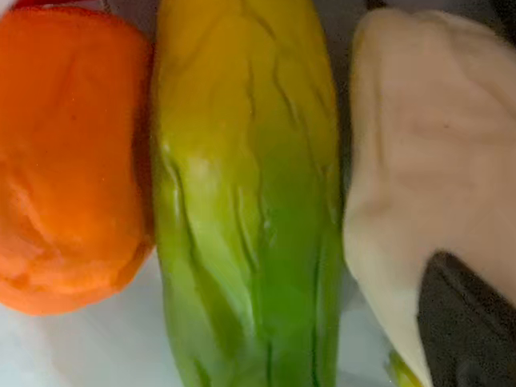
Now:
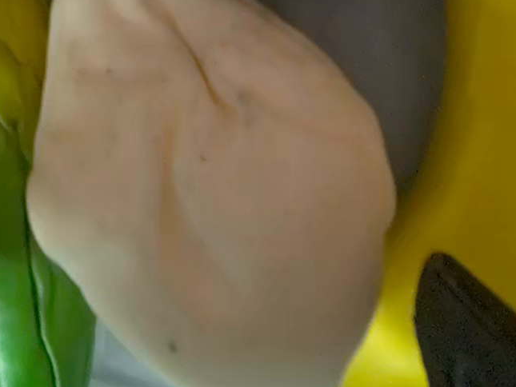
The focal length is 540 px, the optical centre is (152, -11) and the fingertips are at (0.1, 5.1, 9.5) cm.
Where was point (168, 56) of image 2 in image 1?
[507, 121]
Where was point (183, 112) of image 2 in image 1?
out of view
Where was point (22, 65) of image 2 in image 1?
[330, 115]
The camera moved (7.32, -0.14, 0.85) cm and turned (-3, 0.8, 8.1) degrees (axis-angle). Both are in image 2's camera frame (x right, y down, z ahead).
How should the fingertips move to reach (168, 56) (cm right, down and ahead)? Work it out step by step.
In image 1: (507, 121)
Lens distortion: small
Without the rotation = (507, 121) rotated by (3, -0.8, -8.1) degrees = (506, 41)
Disparity in x = 506 − 168 = 338 px
Pixels from centre = 506 − 152 = 354 px
Depth = (focal length × move right − pixels from centre × move ahead) ÷ disparity = (540 × 7.32 − 354 × 0.85) ÷ 338 = (3952.8 − 300.9) ÷ 338 = 3651.9 ÷ 338 = 10.8 cm
Right of the camera = (x − centre x) × depth ÷ focal length = (168 − 152) × 10.8 ÷ 540 = 0.3 cm
Down from the camera = (y − centre y) × depth ÷ focal length = (56 − (-11)) × 10.8 ÷ 540 = 1.3 cm
Offset = (right, down, depth) − fingertips = (0.3, 1.3, 10.8) − (0.1, 5.1, 9.5) = (0.2, -3.8, 1.3) cm
If I closed now, would that point be between the fingertips? no
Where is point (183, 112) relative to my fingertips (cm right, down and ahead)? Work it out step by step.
In image 1: out of view, so can't triangulate
Depth ≈ 9.7 cm
Right of the camera = (x − centre x) × depth ÷ focal length = (183 − 152) × 9.7 ÷ 540 = 0.6 cm
Down from the camera = (y − centre y) × depth ÷ focal length = (112 − (-11)) × 9.7 ÷ 540 = 2.2 cm
Offset = (right, down, depth) − fingertips = (0.6, 2.2, 9.7) − (0.1, 5.1, 9.5) = (0.5, -2.9, 0.2) cm
If I closed now, would that point be between the fingertips? no
